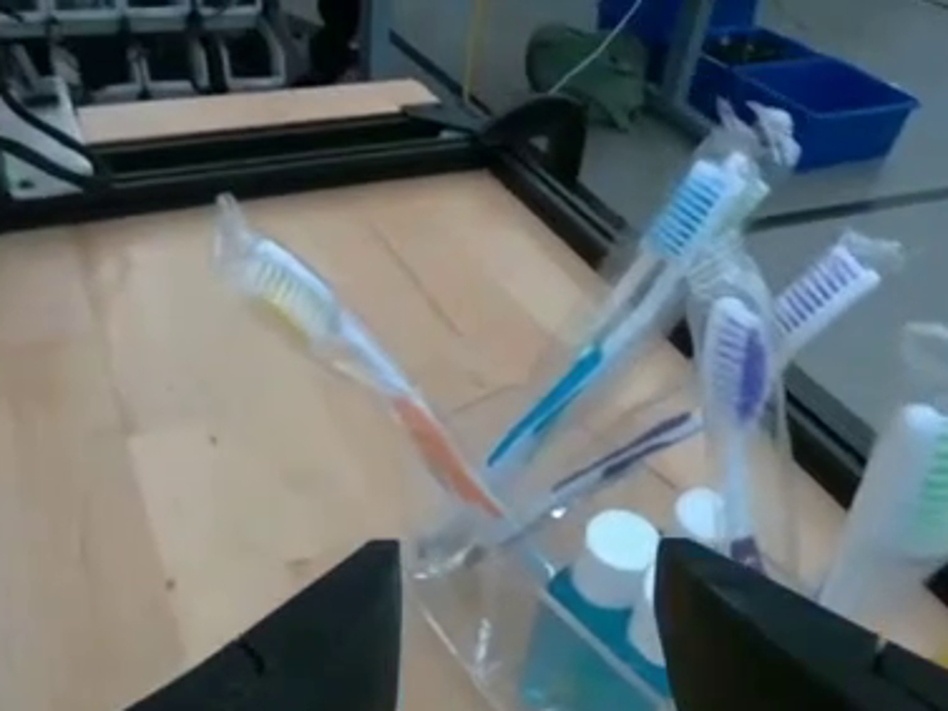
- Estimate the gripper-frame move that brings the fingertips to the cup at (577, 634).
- right: 0.028 m; down: 0.089 m; forward: 0.114 m
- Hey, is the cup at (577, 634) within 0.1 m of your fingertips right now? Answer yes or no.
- no
